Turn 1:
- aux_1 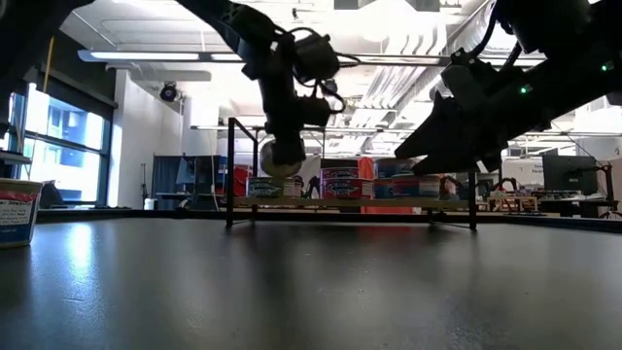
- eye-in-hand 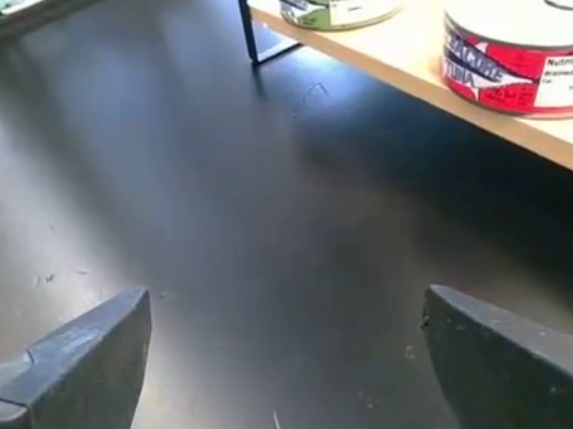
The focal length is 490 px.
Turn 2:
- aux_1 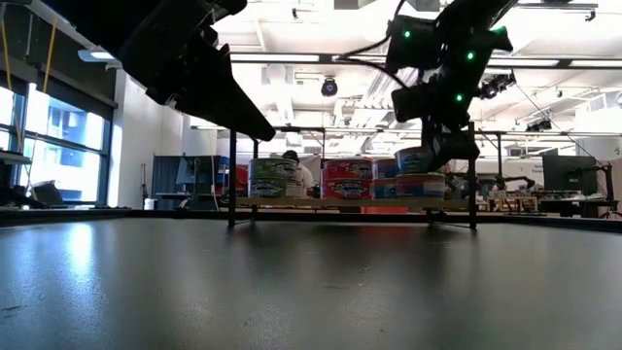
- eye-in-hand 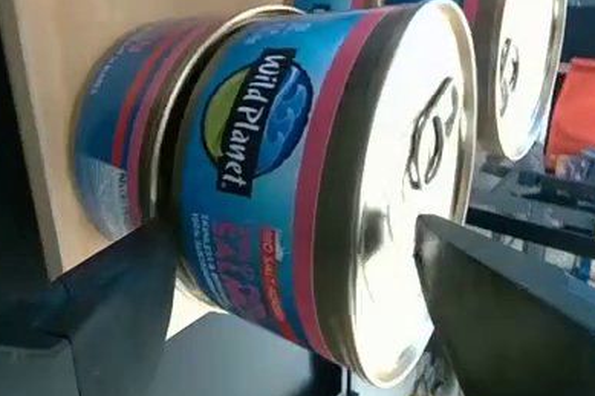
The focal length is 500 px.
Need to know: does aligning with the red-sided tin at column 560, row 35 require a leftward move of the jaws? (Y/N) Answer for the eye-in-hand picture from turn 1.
N
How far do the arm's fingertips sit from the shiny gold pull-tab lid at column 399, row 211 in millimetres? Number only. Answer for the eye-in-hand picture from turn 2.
22
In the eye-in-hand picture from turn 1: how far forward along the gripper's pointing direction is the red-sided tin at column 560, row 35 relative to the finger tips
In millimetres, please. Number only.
103
